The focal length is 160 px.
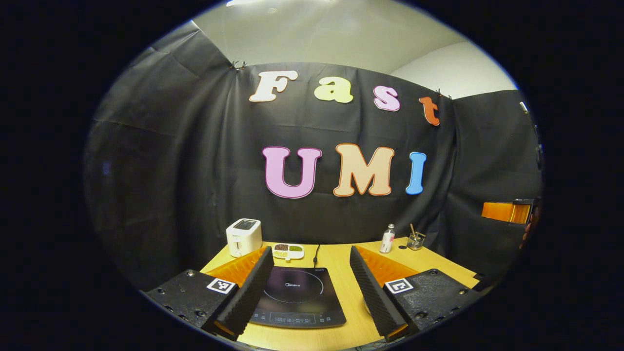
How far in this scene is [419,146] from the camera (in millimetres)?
801

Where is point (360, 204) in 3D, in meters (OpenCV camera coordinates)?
(0.260, 0.157, 0.813)

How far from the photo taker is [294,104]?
795 millimetres

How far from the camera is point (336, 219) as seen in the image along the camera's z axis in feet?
2.670

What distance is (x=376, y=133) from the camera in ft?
2.609

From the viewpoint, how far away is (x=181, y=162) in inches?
20.77

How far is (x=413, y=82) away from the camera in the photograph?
0.834 m

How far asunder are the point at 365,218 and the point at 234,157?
840 millimetres

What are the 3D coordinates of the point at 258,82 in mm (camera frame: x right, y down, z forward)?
(-352, -715, 793)

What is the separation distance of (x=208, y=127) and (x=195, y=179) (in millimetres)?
334

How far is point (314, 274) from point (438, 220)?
96.2 centimetres

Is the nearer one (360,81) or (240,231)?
(240,231)

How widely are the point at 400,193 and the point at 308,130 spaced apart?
26.50 inches

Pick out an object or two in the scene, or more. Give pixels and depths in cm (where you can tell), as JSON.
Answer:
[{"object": "desk", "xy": [341, 265], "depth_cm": 59.3}, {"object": "toaster", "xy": [243, 237], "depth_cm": 55.9}, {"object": "induction cooktop", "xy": [297, 297]}]

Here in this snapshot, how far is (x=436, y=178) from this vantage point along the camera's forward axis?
31.23 inches

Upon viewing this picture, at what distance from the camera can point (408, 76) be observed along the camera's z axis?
0.849m

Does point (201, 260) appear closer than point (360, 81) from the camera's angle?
Yes
